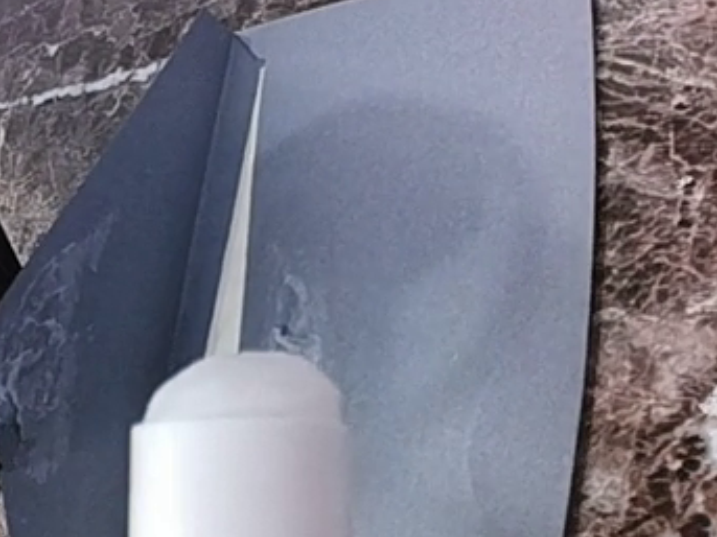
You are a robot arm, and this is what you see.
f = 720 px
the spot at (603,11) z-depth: 15.2 cm.
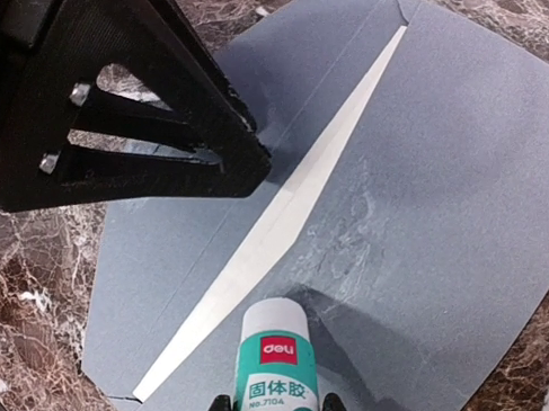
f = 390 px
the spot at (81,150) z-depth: 10.0 cm.
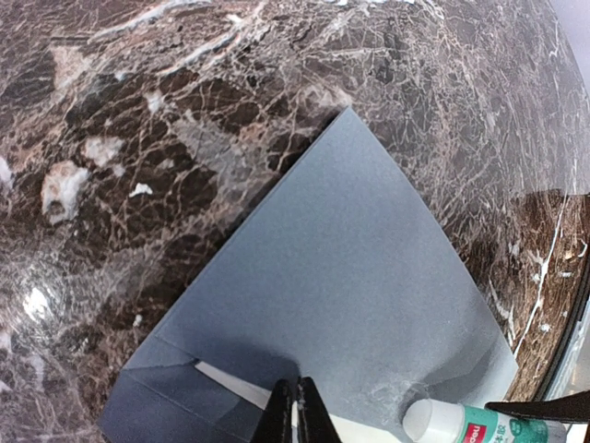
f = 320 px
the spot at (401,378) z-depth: 11.7 cm.
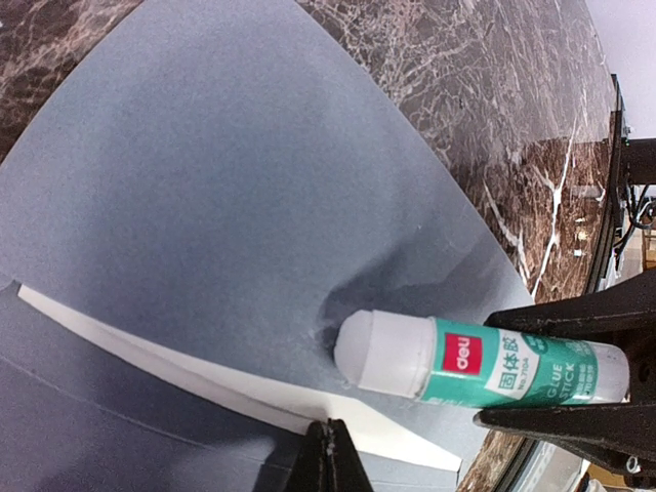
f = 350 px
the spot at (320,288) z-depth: 9.0 cm.
